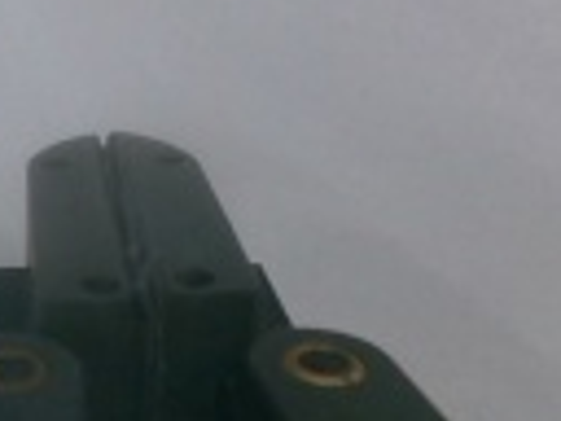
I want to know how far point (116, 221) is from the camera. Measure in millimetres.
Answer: 87 mm
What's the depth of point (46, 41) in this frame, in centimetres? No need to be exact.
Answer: 14 cm
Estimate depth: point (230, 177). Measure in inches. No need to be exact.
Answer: 6 in
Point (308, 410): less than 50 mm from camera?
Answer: No
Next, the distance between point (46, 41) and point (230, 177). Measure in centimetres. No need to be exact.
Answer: 4 cm
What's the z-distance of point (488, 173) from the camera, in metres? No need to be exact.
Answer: 0.15 m
